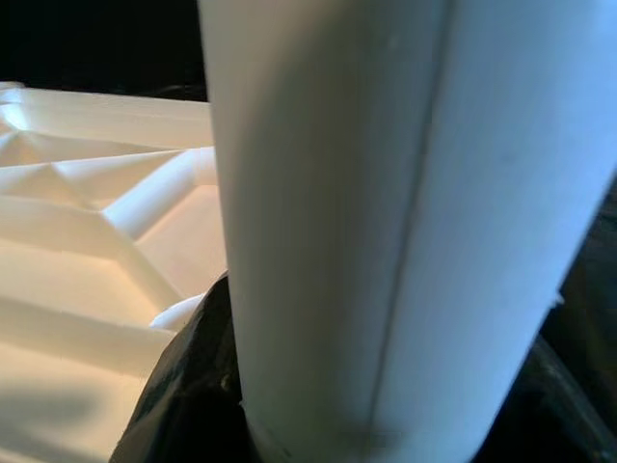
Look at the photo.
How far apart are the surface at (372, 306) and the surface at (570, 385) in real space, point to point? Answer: 3 cm.
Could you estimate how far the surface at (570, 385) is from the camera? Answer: 6 cm.
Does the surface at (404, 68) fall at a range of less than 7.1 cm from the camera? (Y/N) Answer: Y.
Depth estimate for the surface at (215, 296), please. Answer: 7 cm.
